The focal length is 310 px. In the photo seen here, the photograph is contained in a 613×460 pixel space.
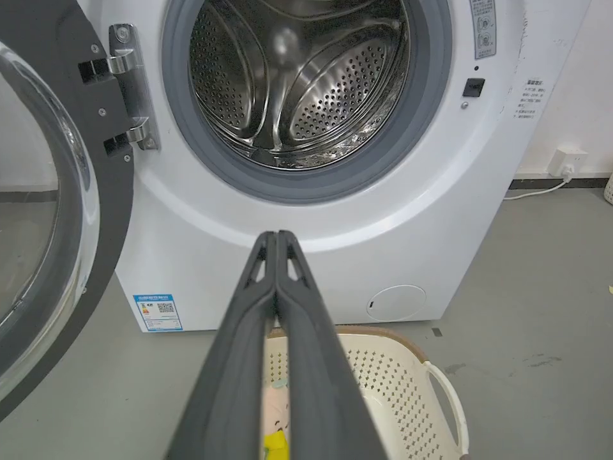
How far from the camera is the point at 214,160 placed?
0.41 m

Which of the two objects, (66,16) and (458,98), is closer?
(66,16)

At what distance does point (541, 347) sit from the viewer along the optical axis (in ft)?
2.17

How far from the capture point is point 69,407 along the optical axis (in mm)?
502

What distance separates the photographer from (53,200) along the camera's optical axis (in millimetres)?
261

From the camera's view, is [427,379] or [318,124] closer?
[427,379]

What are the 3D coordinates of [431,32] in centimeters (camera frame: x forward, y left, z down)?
(34.3, -13.8, -21.9)

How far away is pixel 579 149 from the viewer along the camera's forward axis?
1076 mm

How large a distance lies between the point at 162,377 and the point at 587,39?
4.458 feet

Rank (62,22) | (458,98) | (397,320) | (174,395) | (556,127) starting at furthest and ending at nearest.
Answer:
(556,127), (397,320), (174,395), (458,98), (62,22)

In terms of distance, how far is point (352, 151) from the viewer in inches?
18.77

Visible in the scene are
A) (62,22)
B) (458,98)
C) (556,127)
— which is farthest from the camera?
(556,127)

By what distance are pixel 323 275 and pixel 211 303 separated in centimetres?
20.8

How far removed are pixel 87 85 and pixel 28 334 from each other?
0.737ft

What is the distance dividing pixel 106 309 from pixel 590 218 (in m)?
1.43

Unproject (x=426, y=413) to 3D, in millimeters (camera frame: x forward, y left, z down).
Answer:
(440, -165, 255)

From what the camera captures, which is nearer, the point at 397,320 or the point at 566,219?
the point at 397,320

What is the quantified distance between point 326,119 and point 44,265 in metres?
0.62

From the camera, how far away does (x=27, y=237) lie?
26.2cm

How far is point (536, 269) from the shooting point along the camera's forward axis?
0.84 m

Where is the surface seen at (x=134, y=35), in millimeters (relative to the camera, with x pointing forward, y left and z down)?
(309, 184, -208)

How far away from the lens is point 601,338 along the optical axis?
2.238 ft

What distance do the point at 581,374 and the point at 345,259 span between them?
0.53 m
